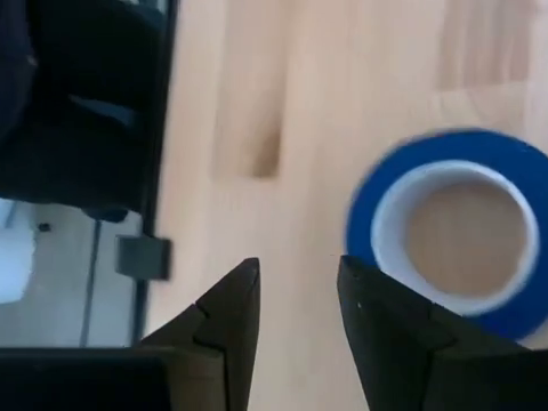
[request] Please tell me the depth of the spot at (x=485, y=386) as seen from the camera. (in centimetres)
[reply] Close to 4.6 centimetres.
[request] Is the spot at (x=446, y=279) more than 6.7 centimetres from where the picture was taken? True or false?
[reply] True.
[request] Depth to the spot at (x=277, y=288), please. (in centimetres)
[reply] Depth: 16.7 centimetres.
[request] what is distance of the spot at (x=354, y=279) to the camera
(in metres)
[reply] Looks like 0.090 metres.
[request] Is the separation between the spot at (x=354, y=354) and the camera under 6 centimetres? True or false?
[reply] False.
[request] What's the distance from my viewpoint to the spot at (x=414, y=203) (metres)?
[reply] I'd estimate 0.127 metres.
